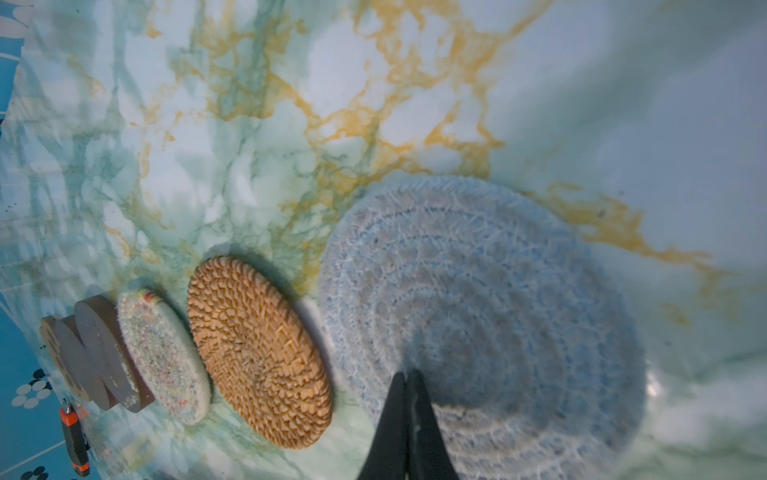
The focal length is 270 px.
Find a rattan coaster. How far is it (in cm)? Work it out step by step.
Position in the image: (257, 349)
Endpoints: (202, 263), (313, 442)
Size in the image = √((313 - 202)² + (442 - 263)²) = 211 px
Physical size ≈ 10.3 cm
Distance from the camera = focal length × physical size / size in the image = 270 × 10.3 / 211 = 13.2 cm
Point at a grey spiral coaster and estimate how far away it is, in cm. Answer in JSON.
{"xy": [464, 289], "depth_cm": 7.7}
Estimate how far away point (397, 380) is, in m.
0.08
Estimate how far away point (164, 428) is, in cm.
26.3
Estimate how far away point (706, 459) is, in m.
0.07
